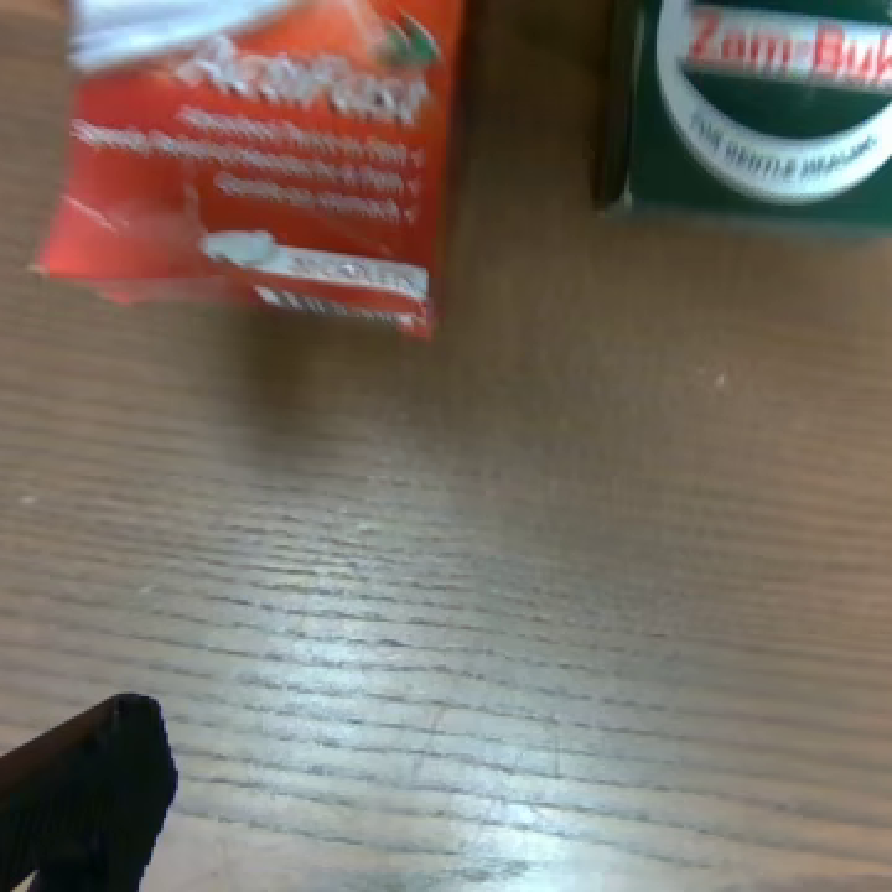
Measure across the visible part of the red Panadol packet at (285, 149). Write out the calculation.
True span ≈ 6.2 cm
Endpoints: (73, 126), (445, 168)
Apparent span = √((445 − 73)² + (168 − 126)²) = 374 px
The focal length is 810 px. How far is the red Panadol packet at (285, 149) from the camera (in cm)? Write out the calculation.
Distance from the camera = focal length × true span ÷ apparent span = 810 × 6.2 ÷ 374 = 13.4 cm
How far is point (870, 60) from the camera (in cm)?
15.7
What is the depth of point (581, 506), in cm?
19.1
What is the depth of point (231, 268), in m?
0.142
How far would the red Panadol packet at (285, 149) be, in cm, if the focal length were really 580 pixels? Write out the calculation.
Distance from the camera = focal length × true span ÷ apparent span = 580 × 6.2 ÷ 374 = 9.6 cm
